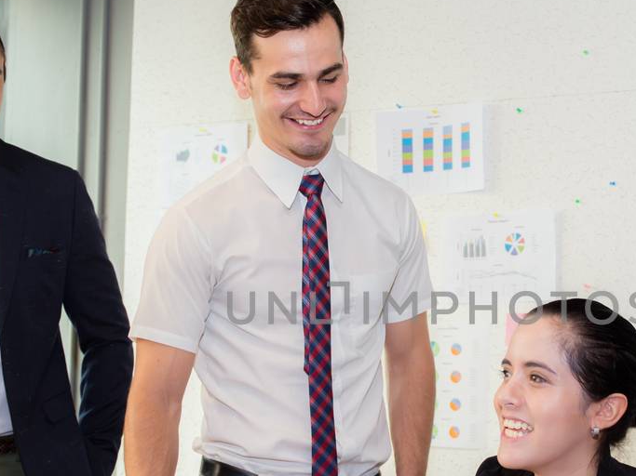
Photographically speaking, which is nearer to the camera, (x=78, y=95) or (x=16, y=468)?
(x=16, y=468)

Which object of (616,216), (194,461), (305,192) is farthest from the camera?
(194,461)

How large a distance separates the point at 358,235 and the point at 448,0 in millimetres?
1156

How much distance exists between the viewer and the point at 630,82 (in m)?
2.75

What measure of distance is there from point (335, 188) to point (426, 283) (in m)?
0.29

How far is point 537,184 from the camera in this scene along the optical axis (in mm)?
2869

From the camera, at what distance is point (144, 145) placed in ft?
11.8

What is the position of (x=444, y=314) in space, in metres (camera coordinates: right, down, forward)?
(0.34, 0.21, 2.99)

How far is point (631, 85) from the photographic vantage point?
108 inches

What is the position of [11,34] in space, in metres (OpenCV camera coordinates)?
(-1.02, -0.68, 3.94)

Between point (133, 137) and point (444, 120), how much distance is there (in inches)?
43.1

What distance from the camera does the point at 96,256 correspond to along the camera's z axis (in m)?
2.56

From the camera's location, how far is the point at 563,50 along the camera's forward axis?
9.39 ft

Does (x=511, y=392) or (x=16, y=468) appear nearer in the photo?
(x=511, y=392)

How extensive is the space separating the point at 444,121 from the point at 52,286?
1.15 meters

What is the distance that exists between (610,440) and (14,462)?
1.23 metres

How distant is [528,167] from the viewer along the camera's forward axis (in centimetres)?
289

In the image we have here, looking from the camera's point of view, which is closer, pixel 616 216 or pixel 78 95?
pixel 616 216

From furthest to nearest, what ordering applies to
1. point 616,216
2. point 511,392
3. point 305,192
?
point 616,216, point 305,192, point 511,392

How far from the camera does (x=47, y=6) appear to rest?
386 centimetres

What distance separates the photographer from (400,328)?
7.18ft

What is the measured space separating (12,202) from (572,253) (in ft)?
4.41

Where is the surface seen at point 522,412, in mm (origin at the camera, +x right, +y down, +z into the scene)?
(330, 282, 1760)
